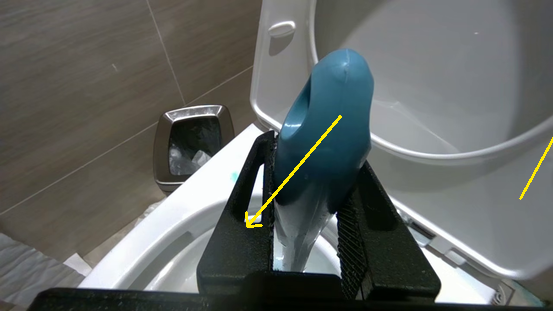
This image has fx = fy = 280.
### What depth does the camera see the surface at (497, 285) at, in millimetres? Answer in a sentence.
From the viewpoint of this photo, the surface at (497, 285) is 325mm away.

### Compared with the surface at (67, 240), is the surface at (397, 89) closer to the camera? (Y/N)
Y

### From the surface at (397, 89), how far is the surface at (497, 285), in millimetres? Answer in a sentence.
The estimated distance from the surface at (497, 285) to the surface at (397, 89) is 264mm.

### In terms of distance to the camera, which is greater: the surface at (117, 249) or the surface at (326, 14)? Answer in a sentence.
Of the surface at (117, 249) and the surface at (326, 14), the one with the larger depth is the surface at (117, 249).

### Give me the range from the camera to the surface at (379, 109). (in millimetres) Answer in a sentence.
In camera coordinates, the surface at (379, 109) has a depth of 308mm.

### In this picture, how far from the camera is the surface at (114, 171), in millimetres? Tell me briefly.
The surface at (114, 171) is at a depth of 684mm.

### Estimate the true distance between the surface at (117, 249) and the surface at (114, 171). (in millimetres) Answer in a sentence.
The distance from the surface at (117, 249) to the surface at (114, 171) is 398mm.

